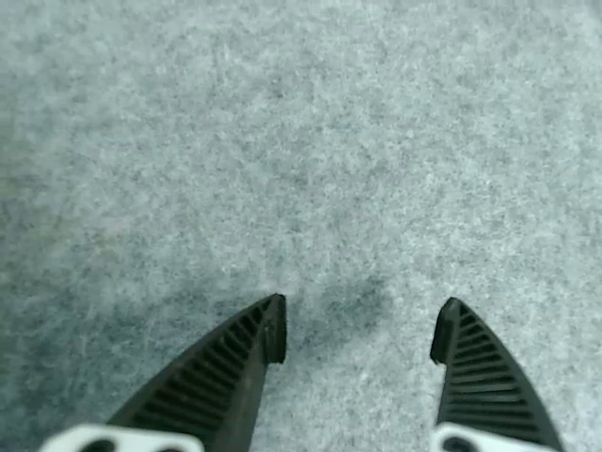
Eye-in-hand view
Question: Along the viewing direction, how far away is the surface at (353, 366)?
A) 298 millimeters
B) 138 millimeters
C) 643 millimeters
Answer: B

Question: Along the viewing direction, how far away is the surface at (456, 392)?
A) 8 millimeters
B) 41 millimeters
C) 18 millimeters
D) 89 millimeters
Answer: D

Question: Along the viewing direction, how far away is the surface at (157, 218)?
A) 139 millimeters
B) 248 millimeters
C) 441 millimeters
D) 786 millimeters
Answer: A

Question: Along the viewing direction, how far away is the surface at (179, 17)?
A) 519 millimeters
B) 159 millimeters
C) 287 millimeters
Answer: B

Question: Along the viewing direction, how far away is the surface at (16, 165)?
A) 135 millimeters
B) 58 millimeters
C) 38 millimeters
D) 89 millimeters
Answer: A

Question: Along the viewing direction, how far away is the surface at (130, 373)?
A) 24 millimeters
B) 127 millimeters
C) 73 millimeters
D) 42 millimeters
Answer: B

